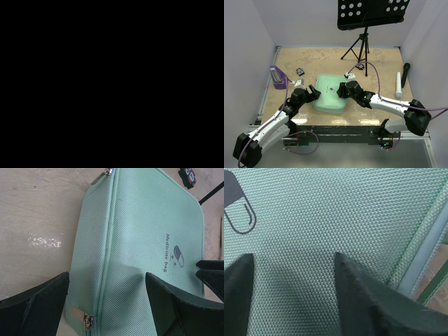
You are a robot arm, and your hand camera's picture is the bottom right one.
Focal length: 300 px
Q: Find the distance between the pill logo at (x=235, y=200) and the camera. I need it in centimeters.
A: 16.1 cm.
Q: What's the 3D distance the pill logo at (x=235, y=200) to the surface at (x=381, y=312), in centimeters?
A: 11.5 cm
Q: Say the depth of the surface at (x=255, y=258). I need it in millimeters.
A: 160 mm, roughly.
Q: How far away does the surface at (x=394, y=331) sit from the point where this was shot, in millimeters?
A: Depth: 67 mm.
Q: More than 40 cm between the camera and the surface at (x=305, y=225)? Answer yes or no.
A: no
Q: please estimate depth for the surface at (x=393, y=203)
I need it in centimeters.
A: I'd estimate 14.5 cm.
